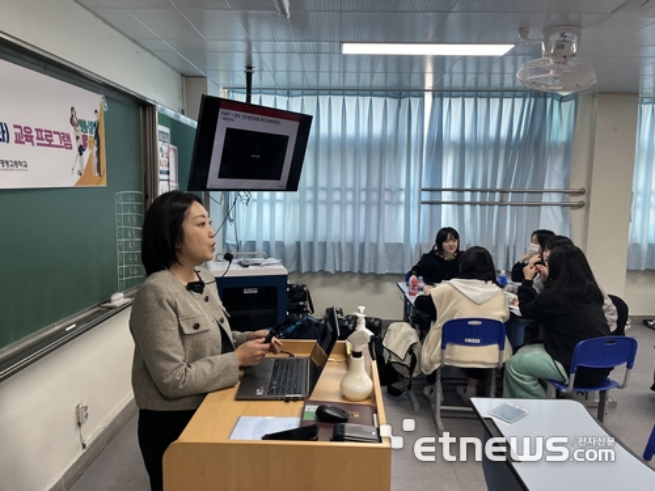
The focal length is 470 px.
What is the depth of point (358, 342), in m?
1.475
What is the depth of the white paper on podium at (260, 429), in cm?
130.7
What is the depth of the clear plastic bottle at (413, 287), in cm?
393.6
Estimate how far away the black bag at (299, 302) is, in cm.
490.6
